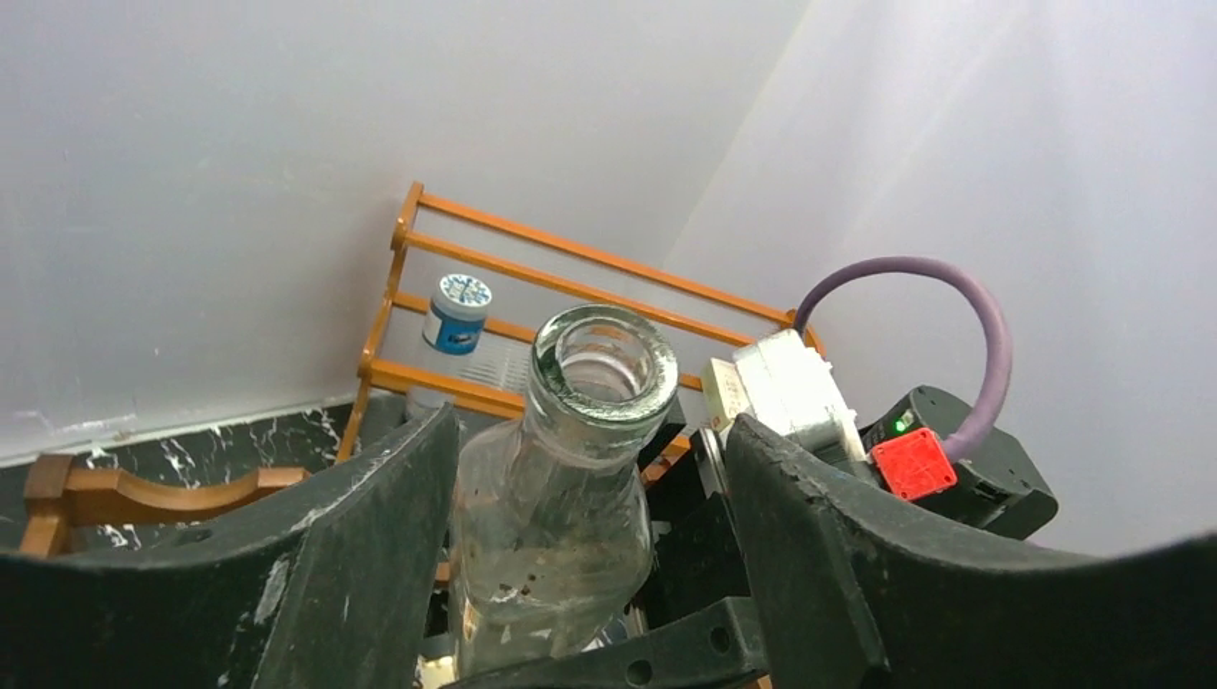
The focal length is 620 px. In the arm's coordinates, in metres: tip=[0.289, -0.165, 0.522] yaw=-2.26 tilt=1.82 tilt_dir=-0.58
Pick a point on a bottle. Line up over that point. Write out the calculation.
Bottle: pixel (551, 523)
Spot straight below the gripper: (587, 424)
Offset right in the picture ≈ 0.000 m
Offset up in the picture ≈ -0.013 m
Picture right, in the arm's axes = (cos(yaw), sin(yaw)) = (cos(-2.26), sin(-2.26)) = (-0.636, -0.772)
Picture up, in the arm's axes = (-sin(yaw), cos(yaw)) = (0.772, -0.636)
Move = offset right × picture right + offset up × picture up = 0.000 × (-0.636, -0.772) + (-0.013) × (0.772, -0.636) = (-0.010, 0.008) m
Goal = tip + move = (0.289, -0.165) + (-0.010, 0.008) = (0.279, -0.157) m
Length of the move = √((-0.010)² + 0.008²) = 0.013 m
Already lined up (within 0.02 m)? 0.013 < 0.02, so yes
